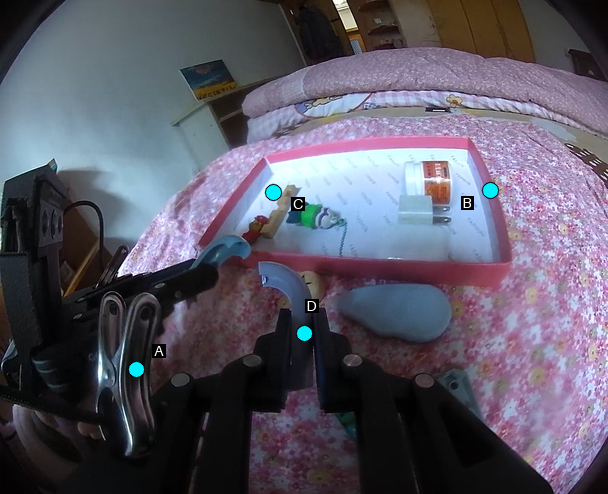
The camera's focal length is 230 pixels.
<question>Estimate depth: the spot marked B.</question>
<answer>5.8 inches</answer>
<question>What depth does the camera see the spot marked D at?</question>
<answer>4.3 inches</answer>
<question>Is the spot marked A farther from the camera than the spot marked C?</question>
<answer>no</answer>
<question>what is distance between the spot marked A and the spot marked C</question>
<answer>10.8 inches</answer>
